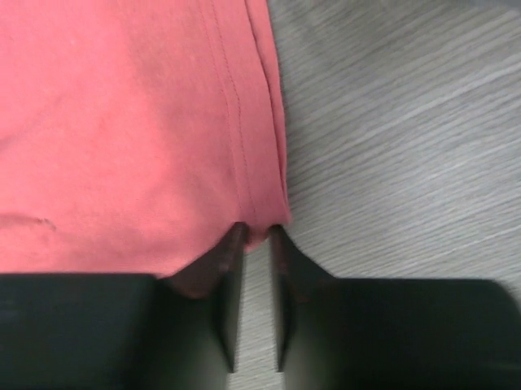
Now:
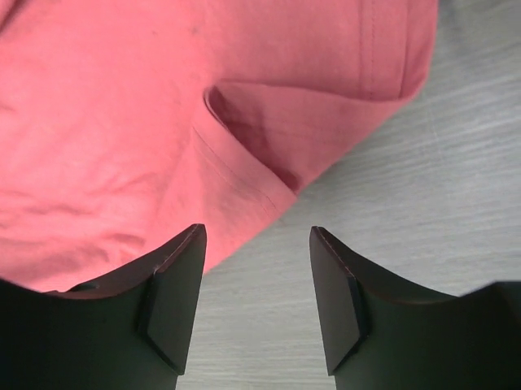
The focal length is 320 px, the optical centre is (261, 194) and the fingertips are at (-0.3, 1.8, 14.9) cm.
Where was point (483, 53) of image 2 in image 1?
[349, 61]
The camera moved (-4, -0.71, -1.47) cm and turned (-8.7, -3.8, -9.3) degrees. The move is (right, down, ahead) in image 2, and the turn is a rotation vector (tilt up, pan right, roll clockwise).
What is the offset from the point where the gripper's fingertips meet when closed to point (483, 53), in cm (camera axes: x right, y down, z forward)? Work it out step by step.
In image 1: (349, 61)
Lens distortion: small
With the camera's turn undone = (349, 61) rotated by (8.7, 3.8, 9.3) degrees = (407, 16)
Disparity in x = 407 − 483 = -76 px
Pixels from centre = 407 − 261 = 146 px
Depth = (focal length × move right − pixels from centre × move ahead) ÷ disparity = (320 × (-4) − 146 × (-1.47)) ÷ (-76) = (-1280 − (-214.62)) ÷ (-76) = -1065.38 ÷ (-76) = 14.0 cm
Right of the camera ≈ 9.9 cm
Down from the camera ≈ -6.2 cm
From the fingertips = (right, down, depth) − fingertips = (9.9, -6.2, 14.0) − (-0.3, 1.8, 14.9) = (10.2, -8.0, -0.9) cm
Would closing now pinch that exact spot? no
